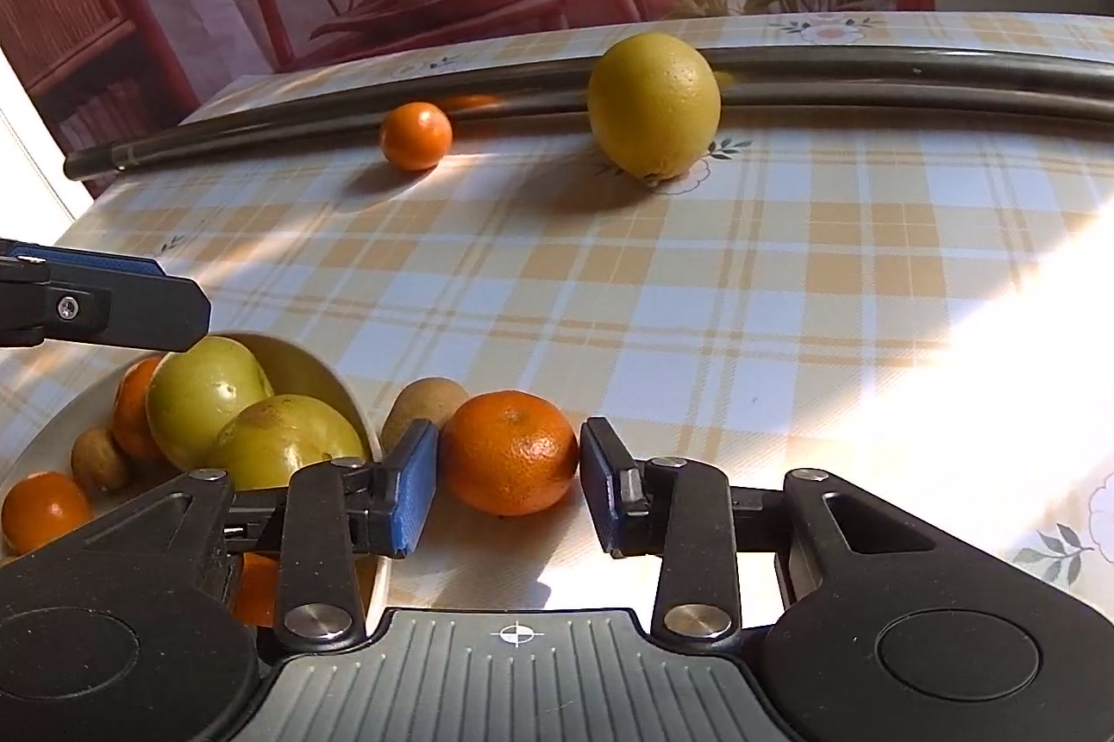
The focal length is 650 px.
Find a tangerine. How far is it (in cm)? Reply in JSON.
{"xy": [507, 447], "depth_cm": 14.1}
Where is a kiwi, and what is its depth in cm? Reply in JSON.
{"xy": [100, 467], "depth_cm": 20.0}
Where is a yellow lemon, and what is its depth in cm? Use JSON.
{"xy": [651, 90], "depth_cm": 23.4}
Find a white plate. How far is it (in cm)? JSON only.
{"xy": [297, 373], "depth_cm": 20.5}
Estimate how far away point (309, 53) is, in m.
0.674
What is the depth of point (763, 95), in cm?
26.6
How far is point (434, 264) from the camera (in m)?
0.266
